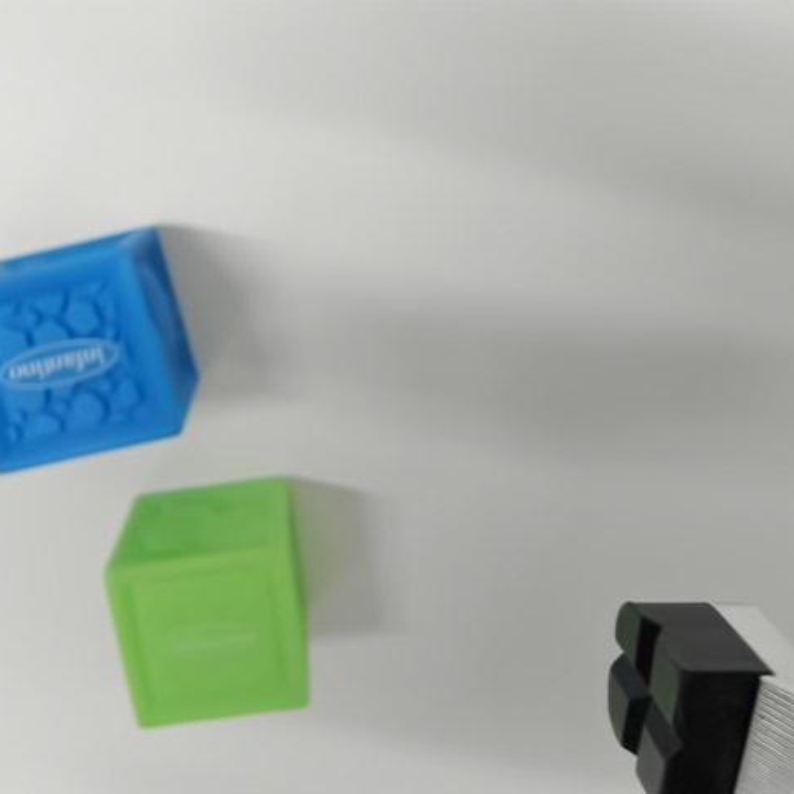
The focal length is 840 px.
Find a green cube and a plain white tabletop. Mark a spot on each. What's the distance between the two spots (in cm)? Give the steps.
Green cube: pixel (207, 604), depth: about 24.6 cm
Plain white tabletop: pixel (551, 250), depth: about 26.8 cm
Gap across the image: about 15.2 cm
Depth gap = 26.8 - 24.6 = 2.2 cm
Total distance = sqrt(gap across the image^2 + depth gap^2) = sqrt(15.2^2 + 2.2^2) = 15.4 cm
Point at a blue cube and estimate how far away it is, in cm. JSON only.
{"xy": [68, 351], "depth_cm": 22.4}
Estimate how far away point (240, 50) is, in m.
0.249
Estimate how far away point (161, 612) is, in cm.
24.6
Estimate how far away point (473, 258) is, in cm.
26.8
